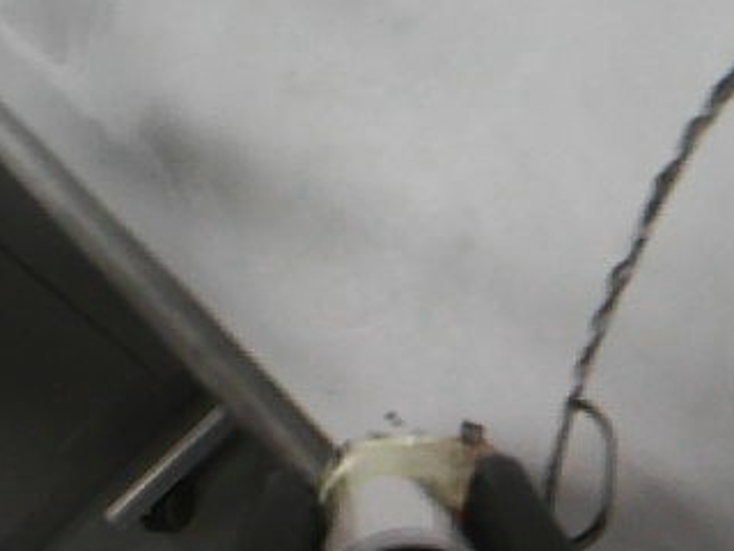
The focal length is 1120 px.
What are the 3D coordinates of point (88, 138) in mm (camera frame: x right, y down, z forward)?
(-93, -46, 377)

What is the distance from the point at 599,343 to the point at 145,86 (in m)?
0.182

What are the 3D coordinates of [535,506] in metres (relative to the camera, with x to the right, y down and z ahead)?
(0.015, 0.021, 0.100)

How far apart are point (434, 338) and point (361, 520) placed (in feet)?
0.509

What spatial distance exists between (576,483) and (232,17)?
150 mm

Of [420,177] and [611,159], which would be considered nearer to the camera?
[611,159]

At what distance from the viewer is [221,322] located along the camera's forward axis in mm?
323

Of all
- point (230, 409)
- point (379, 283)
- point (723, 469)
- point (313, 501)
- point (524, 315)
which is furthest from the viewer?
point (230, 409)

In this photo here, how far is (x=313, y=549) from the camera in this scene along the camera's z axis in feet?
0.311

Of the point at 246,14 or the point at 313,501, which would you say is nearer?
the point at 313,501

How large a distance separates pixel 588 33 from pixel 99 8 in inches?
7.91

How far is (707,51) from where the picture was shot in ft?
0.603

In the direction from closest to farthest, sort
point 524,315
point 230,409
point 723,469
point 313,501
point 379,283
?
point 313,501 < point 723,469 < point 524,315 < point 379,283 < point 230,409

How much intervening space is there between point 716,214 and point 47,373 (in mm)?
1208

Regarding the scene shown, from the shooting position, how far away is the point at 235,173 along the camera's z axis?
303 millimetres

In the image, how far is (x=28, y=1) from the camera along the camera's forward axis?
0.392 meters

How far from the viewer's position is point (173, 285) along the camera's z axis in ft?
1.127

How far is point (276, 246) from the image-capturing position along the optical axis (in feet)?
0.961

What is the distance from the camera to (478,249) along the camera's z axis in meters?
0.232

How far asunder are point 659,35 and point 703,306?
0.047 meters

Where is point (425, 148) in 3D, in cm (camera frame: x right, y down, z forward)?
(1.3, -2.7, 23.9)

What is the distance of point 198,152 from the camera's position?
0.318m

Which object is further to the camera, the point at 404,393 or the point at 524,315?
the point at 404,393
